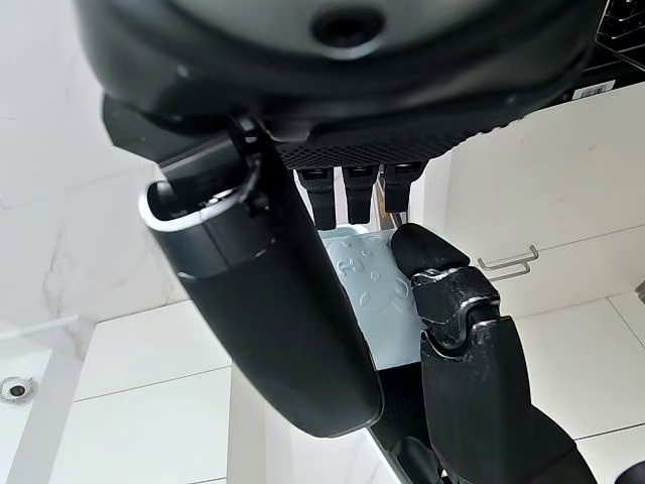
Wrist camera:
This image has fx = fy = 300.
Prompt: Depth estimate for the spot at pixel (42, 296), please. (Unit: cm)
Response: 119.6 cm

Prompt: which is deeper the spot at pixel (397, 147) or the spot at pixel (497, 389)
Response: The spot at pixel (497, 389)

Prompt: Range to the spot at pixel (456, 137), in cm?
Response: 6.7 cm

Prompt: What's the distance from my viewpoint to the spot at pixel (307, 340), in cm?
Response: 7.7 cm

